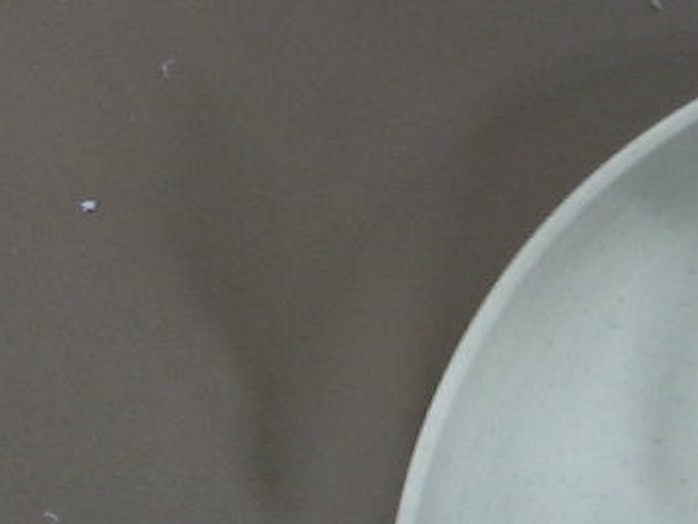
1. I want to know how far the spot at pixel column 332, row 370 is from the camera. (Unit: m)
0.175
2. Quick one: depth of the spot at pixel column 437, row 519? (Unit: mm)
158
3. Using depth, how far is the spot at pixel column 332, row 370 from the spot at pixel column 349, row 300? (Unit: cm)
1.3
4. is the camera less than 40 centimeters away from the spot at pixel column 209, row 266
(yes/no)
yes
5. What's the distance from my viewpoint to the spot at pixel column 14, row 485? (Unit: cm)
17.4
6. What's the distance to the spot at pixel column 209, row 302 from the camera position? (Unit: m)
0.172
